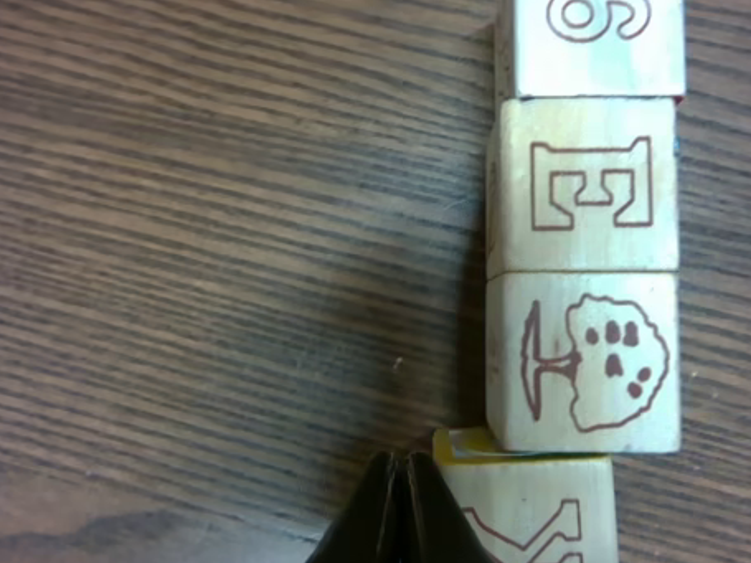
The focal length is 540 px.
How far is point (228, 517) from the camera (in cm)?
12.0
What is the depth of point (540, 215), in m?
0.092
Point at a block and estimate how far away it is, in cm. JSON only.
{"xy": [585, 392], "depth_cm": 8.9}
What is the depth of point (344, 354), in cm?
12.1
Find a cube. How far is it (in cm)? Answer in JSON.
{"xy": [585, 182], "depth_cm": 9.2}
